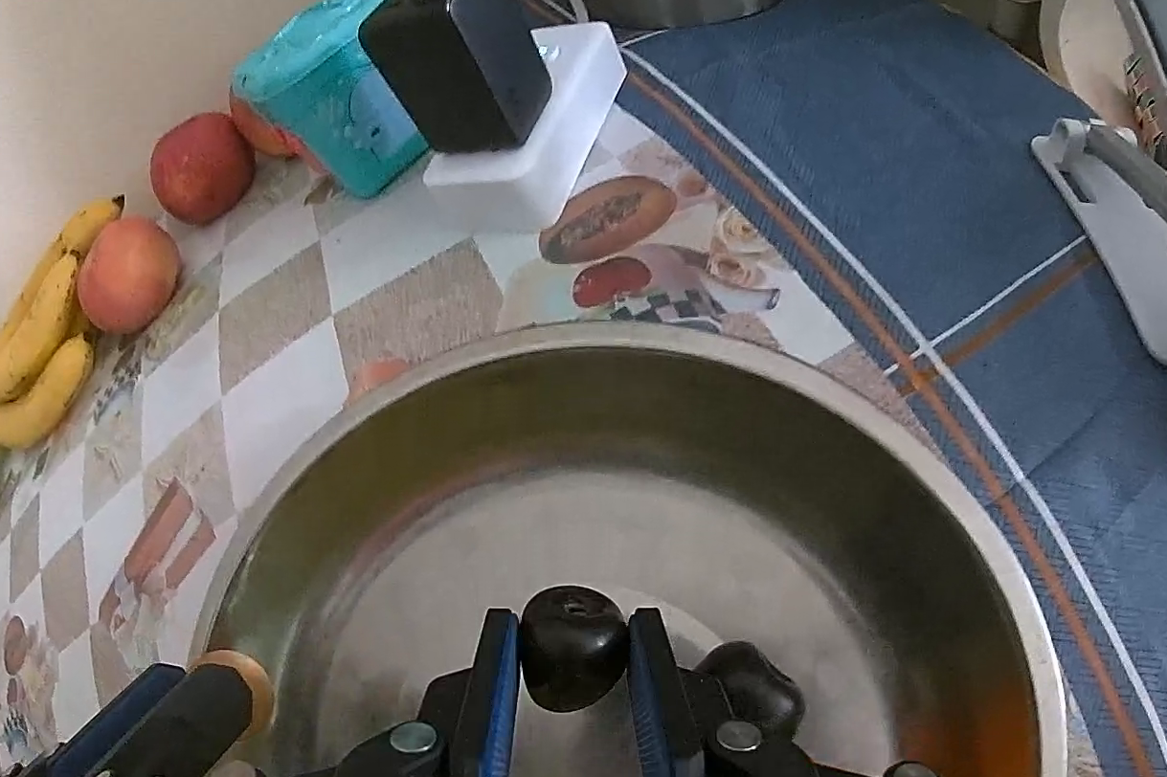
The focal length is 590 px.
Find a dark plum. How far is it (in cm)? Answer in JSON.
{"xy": [572, 657], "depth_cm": 11.3}
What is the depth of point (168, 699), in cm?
10.3
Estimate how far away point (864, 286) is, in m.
0.16
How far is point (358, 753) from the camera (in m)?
0.07
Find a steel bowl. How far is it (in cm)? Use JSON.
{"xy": [1000, 582], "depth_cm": 9.3}
